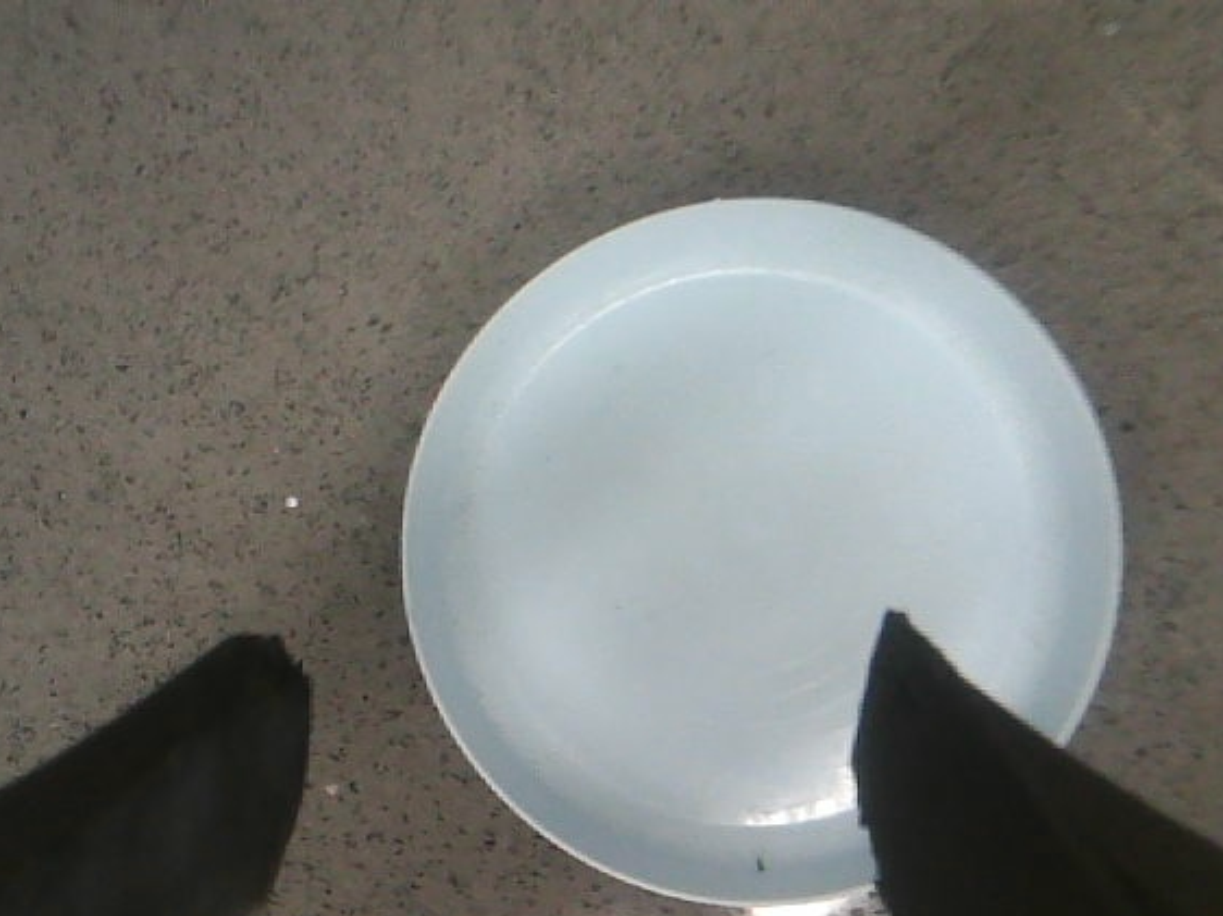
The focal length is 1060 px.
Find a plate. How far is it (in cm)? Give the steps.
Location: (758, 425)
Endpoints: (464, 748), (1043, 333)
Size in the image = √((1043 - 464)² + (748 - 333)²) = 712 px
Actual size ≈ 18.4 cm
Distance = focal length × actual size / size in the image = 1060 × 18.4 / 712 = 27.4 cm
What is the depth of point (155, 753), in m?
0.086
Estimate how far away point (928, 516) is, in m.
0.288
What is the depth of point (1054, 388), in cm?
27.8
